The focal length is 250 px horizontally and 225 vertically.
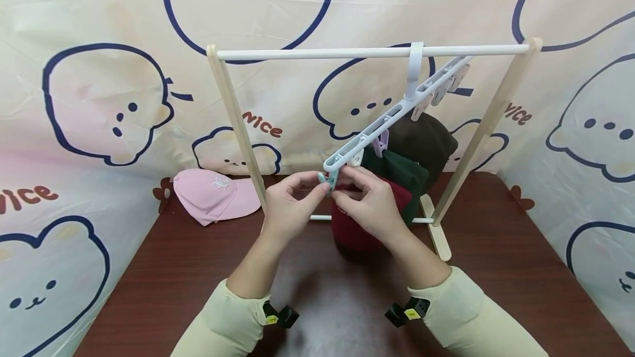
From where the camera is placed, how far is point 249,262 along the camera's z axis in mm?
340

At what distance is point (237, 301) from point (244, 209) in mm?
360

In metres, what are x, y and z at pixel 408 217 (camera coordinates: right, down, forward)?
(0.179, 0.087, 0.488)

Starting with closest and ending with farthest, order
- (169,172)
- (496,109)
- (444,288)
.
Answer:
(444,288)
(496,109)
(169,172)

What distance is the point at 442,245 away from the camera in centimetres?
57.5

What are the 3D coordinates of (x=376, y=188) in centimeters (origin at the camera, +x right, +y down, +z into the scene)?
(8.2, 1.5, 34.4)

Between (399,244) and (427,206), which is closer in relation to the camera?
(399,244)

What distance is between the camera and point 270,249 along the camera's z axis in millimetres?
335

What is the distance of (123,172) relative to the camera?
558 mm

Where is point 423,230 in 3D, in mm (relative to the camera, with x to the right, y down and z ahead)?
(271, 148, 629)

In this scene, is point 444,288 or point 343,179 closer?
point 444,288

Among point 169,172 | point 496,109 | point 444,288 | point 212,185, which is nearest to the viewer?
point 444,288

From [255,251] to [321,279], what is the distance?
25.5 cm

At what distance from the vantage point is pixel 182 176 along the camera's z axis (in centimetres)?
63.6

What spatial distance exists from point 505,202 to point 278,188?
2.165 ft

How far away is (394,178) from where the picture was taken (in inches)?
17.16

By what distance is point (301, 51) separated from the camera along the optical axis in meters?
0.456

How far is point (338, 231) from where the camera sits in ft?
1.877

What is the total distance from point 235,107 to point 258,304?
0.332 metres

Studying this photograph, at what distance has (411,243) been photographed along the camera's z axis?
0.338 m

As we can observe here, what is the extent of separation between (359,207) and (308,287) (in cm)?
28.8

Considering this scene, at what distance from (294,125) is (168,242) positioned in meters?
0.440

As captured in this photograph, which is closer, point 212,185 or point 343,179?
point 343,179
